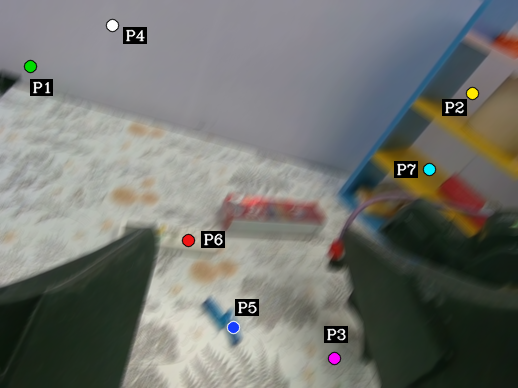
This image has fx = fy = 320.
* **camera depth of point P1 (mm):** 615
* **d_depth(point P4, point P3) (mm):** 137
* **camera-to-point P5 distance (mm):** 416
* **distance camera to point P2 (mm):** 770
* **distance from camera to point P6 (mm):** 476
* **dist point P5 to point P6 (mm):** 142
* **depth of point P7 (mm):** 738
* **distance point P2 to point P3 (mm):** 718
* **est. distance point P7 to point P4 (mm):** 740
